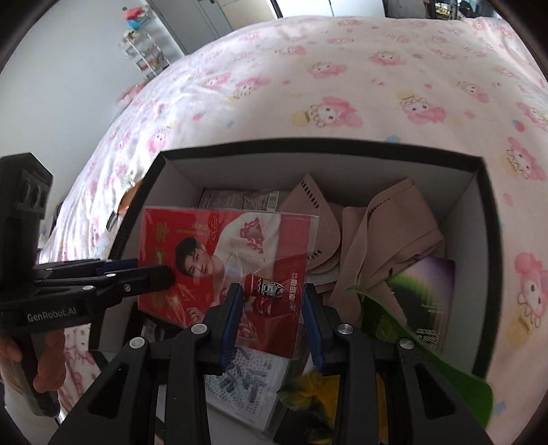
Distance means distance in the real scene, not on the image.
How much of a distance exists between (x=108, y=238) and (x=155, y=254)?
32.0cm

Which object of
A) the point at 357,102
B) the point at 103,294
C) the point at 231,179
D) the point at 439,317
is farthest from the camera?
the point at 357,102

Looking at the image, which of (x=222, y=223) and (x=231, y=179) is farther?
(x=231, y=179)

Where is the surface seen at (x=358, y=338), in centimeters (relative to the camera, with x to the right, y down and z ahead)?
(3.4, 4.0, 7.0)

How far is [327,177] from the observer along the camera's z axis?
6.10 inches

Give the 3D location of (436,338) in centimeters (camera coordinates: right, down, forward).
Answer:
(12.2, 7.7, 10.6)

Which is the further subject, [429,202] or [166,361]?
[429,202]

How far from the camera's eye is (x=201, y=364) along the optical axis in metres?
0.065

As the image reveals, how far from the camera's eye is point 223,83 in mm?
408

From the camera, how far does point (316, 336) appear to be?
0.078 m

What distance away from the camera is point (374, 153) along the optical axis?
0.118 m

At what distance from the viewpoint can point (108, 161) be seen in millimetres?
488

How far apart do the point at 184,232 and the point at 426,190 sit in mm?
181

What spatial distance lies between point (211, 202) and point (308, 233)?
14.6 centimetres

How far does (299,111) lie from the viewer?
284 millimetres

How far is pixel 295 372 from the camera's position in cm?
13.6

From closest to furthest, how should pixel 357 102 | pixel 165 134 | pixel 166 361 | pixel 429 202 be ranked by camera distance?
pixel 166 361 < pixel 429 202 < pixel 357 102 < pixel 165 134

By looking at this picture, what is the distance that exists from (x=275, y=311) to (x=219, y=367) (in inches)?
2.26

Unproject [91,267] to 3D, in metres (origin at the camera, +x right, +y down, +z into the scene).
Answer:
(-0.152, 0.028, 0.129)

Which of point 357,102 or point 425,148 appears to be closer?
point 425,148

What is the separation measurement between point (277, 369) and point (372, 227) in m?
0.127

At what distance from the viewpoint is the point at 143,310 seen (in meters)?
0.154

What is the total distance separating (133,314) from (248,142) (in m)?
0.219
